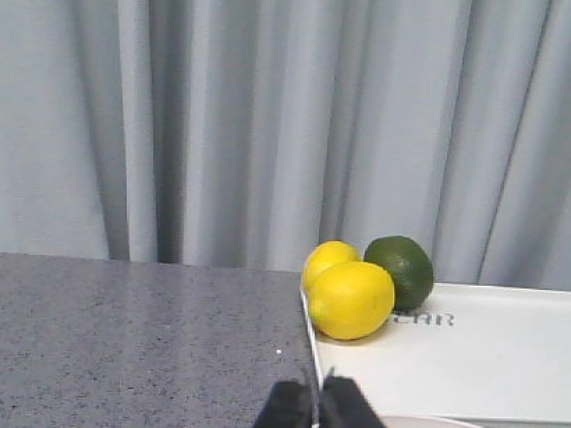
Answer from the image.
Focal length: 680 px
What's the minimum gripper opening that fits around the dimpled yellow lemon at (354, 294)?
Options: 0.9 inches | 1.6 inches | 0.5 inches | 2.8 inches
2.8 inches
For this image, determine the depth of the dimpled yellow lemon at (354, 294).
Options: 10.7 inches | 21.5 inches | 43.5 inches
21.5 inches
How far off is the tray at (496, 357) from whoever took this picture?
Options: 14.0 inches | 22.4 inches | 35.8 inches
22.4 inches
